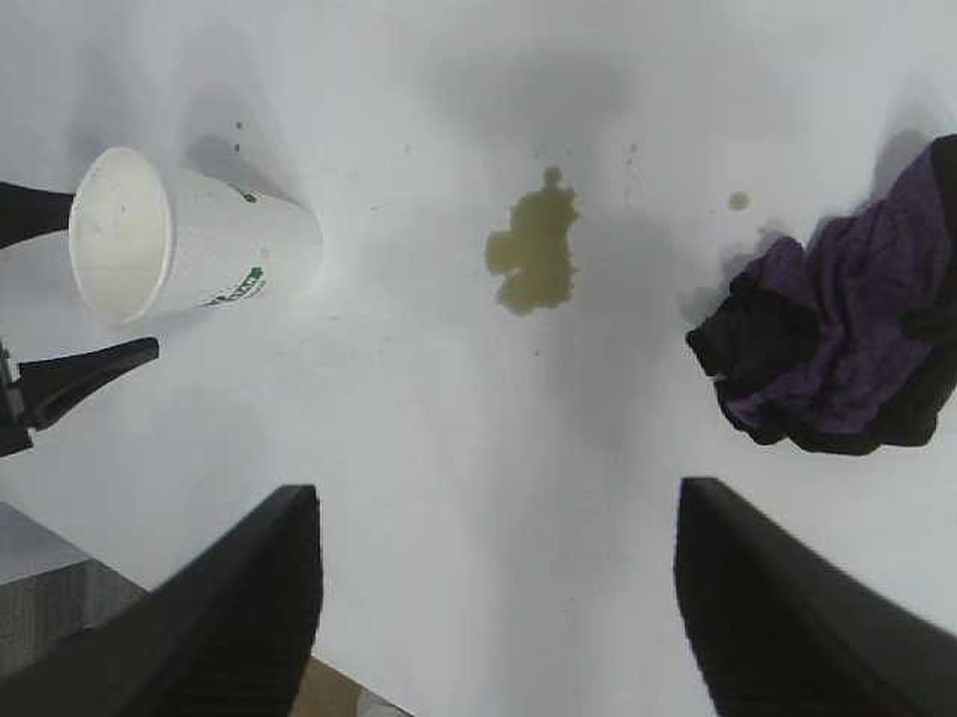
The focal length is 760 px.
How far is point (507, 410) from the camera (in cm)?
39.5
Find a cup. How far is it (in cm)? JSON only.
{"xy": [177, 239], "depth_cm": 33.6}
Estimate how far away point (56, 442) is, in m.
0.607
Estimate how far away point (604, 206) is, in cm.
36.3
